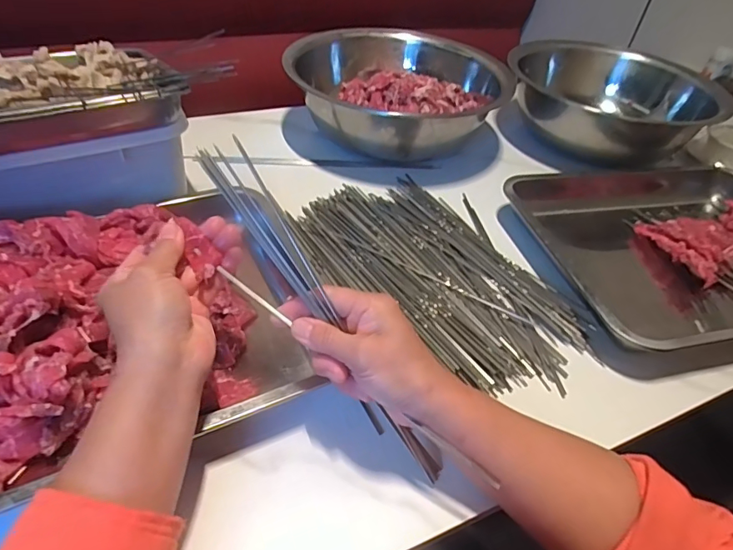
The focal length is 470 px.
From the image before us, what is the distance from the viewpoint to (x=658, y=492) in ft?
1.033

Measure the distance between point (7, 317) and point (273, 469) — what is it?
0.233 metres

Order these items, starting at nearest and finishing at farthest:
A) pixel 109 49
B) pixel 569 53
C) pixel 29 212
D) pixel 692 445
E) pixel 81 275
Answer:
1. pixel 81 275
2. pixel 29 212
3. pixel 109 49
4. pixel 569 53
5. pixel 692 445

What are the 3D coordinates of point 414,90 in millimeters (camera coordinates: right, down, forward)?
(76, -294, 756)

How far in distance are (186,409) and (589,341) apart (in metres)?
0.388

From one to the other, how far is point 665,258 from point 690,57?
3.003 ft

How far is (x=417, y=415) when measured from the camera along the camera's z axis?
0.320 meters

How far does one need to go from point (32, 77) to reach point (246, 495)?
506 millimetres

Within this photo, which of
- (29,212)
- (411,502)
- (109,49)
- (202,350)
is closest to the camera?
(202,350)

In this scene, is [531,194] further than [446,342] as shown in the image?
Yes

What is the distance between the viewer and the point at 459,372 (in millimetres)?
430

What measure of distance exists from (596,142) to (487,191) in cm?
22.2

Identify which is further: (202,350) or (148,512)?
(202,350)

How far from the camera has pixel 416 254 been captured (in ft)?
1.810

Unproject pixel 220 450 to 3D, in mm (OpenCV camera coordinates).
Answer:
(-113, 136, 367)

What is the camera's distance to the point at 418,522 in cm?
34.9

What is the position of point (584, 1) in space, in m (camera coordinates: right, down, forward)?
(0.658, -0.827, 1.431)

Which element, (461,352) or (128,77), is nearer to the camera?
(461,352)

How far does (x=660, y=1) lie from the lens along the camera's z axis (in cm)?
121.7

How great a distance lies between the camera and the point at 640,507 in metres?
0.309

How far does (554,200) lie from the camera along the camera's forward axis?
2.193 ft

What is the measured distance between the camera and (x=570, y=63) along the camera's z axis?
90.7 cm

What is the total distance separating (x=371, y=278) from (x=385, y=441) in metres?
0.183
